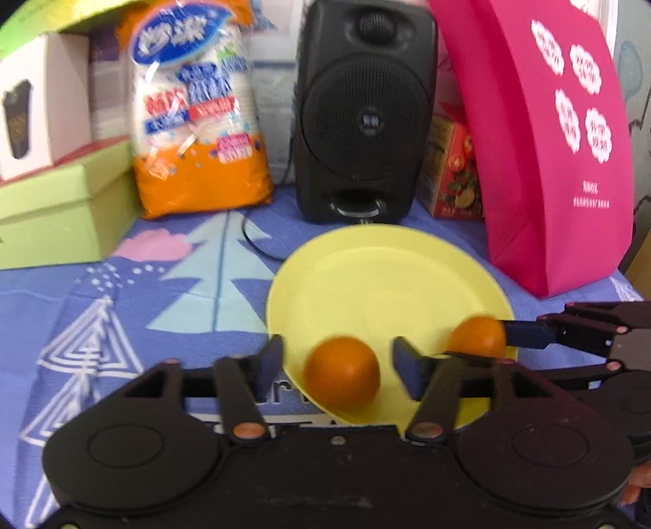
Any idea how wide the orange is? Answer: 46 mm
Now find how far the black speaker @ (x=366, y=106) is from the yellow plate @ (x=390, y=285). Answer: 161 mm
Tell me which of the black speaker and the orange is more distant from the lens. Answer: the black speaker
